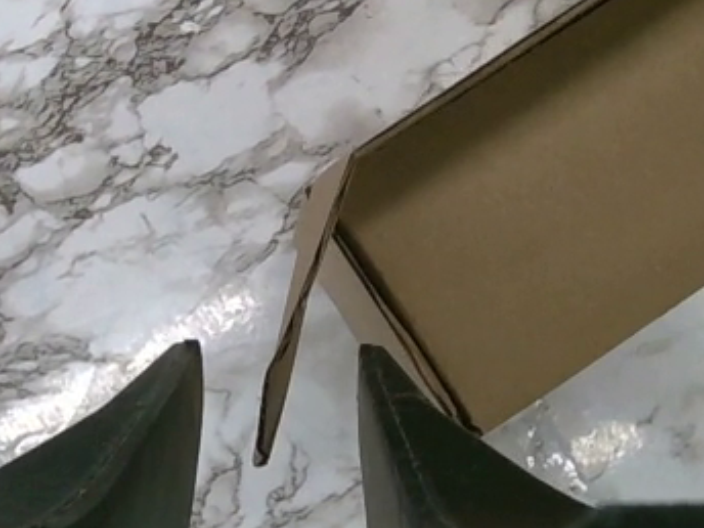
Which one is closer up, the spot at pixel <608, 89> or the spot at pixel <252, 477>? the spot at pixel <608, 89>
Measure how far the box at <635, 152> and the spot at pixel <252, 477> are from each other. 225 millimeters
Looking at this photo, is the spot at pixel <48, 117> or the spot at pixel <467, 422> farther from where the picture was taken? the spot at pixel <48, 117>
Check whether the distance from the camera to the box at <635, 152> exceeds 400 millimeters. Answer yes or no. no
Report the depth value at the spot at pixel <606, 467>. 341 millimeters
Is the spot at pixel <136, 297> more distant from the camera than 200 millimeters? Answer yes or no. yes
What is the depth value of the spot at pixel <138, 232>? 339 millimeters
how far the spot at pixel <136, 297> from the spot at pixel <48, 117> 88 millimeters
